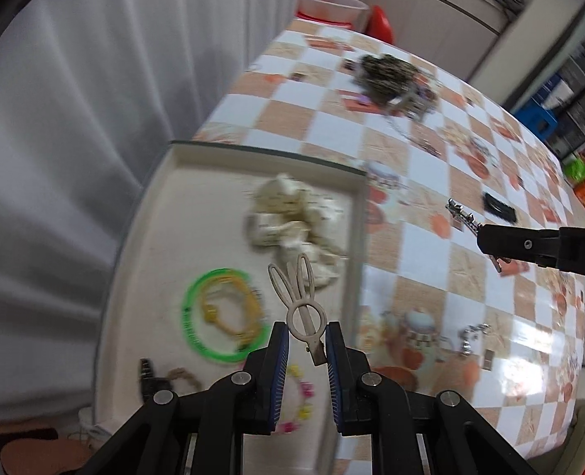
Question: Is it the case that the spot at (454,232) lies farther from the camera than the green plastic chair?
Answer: I'd need a view that shows the green plastic chair, and this one doesn't.

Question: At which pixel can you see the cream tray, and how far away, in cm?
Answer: (160,213), 24.0 centimeters

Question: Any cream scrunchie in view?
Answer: yep

